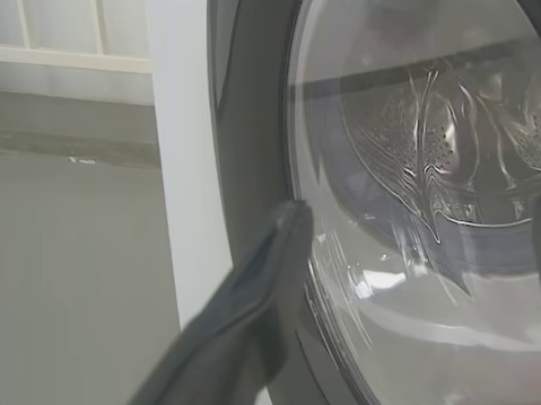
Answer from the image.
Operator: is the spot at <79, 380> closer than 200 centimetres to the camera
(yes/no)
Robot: yes
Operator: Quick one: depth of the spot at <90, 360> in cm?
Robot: 83.2
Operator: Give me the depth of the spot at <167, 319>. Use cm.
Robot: 88.9
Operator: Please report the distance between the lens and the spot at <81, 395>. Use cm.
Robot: 78.2
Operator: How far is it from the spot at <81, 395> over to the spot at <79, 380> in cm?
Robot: 2.4
